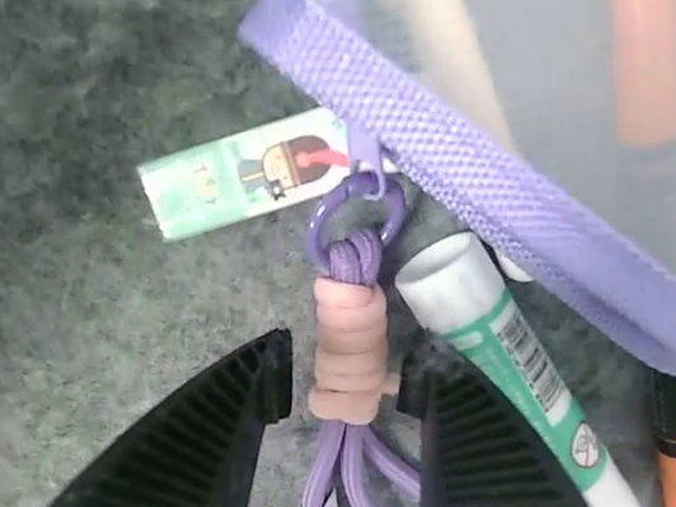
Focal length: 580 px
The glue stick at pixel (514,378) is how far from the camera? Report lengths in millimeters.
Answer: 120 mm
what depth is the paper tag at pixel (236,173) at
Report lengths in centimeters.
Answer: 11.4 cm
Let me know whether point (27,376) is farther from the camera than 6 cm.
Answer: yes
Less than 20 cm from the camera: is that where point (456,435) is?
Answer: yes
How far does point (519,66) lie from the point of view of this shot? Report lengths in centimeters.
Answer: 12.5 cm
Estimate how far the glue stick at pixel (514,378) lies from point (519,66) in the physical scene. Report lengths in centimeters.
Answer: 6.6 cm
